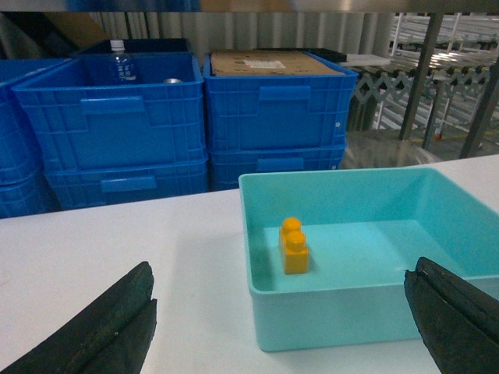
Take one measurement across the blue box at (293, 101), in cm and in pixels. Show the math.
Real span: about 30.5 cm
Opposite edges: (206, 103), (349, 100)
Apparent span = sqrt((349 - 206)^2 + (103 - 100)^2) = 143 px
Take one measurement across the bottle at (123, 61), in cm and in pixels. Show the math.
Real span: about 5.6 cm
Opposite edges: (110, 64), (132, 60)
Apparent span = sqrt((132 - 110)^2 + (64 - 60)^2) = 22 px
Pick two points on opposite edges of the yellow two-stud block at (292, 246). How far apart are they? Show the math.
Real span: about 7.8 cm
Opposite edges: (287, 218), (298, 273)
Apparent span = sqrt((298 - 287)^2 + (273 - 218)^2) = 56 px
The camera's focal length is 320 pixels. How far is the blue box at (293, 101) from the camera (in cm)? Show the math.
Depth = focal length * real span / apparent span = 320 * 30.5 / 143 = 68.3 cm
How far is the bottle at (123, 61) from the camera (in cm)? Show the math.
Depth = focal length * real span / apparent span = 320 * 5.6 / 22 = 81.5 cm
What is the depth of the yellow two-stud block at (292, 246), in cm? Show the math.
Depth = focal length * real span / apparent span = 320 * 7.8 / 56 = 44.6 cm
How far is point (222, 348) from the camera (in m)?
0.351
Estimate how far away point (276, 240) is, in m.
0.509
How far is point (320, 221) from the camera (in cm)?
54.8
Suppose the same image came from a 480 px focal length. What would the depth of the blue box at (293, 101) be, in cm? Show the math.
Depth = focal length * real span / apparent span = 480 * 30.5 / 143 = 102.4 cm
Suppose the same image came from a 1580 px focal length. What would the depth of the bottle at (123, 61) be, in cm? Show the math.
Depth = focal length * real span / apparent span = 1580 * 5.6 / 22 = 402.2 cm
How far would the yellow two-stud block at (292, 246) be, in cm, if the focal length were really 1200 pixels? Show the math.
Depth = focal length * real span / apparent span = 1200 * 7.8 / 56 = 167.1 cm
